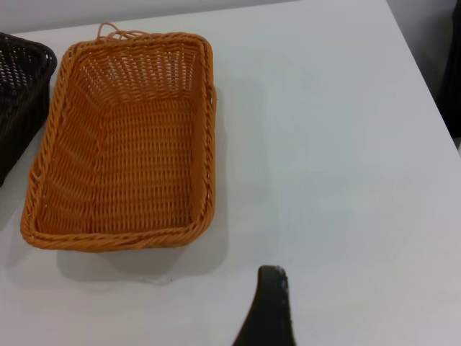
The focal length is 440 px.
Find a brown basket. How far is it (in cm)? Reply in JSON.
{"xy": [122, 173], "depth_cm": 56.7}
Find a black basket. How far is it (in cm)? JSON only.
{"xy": [27, 61], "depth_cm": 62.9}
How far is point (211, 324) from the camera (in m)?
0.464
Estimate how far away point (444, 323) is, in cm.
44.7
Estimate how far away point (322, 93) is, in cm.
61.5
